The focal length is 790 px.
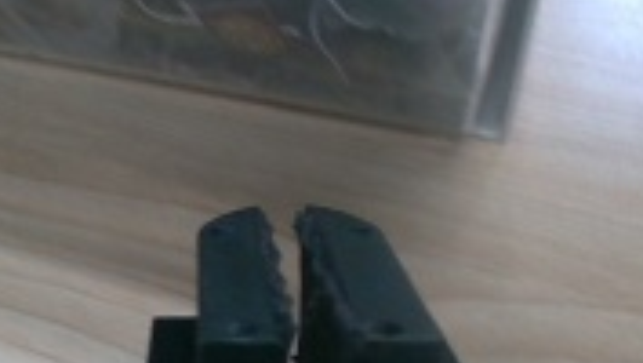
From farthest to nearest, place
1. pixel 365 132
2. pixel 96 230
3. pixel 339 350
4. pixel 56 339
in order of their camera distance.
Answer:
1. pixel 365 132
2. pixel 96 230
3. pixel 56 339
4. pixel 339 350

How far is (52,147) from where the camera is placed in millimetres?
210

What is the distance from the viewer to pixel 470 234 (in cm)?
19.0

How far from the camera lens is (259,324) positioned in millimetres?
79

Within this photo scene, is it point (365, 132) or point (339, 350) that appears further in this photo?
point (365, 132)

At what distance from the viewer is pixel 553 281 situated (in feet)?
0.595

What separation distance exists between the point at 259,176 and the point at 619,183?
0.285 feet

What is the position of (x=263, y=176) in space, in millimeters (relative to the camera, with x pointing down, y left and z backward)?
(-1, 15, -203)

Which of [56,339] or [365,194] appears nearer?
[56,339]

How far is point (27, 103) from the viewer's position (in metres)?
0.221

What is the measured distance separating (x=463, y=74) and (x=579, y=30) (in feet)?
0.262

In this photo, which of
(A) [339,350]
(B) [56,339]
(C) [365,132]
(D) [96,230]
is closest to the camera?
(A) [339,350]

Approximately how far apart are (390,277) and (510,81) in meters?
0.137

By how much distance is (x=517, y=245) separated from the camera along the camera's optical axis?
18.8cm

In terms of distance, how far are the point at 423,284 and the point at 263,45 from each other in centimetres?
6.6

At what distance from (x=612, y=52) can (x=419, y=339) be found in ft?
0.587

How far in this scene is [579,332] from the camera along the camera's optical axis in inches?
6.79

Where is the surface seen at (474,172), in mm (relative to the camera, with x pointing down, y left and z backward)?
(-2, -37, -203)

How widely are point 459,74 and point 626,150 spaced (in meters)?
0.058

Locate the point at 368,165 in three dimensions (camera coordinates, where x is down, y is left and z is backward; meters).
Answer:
(-0.004, -0.011, -0.205)

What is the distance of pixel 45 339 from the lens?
0.553 feet

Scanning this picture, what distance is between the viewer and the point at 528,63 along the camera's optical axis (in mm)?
230
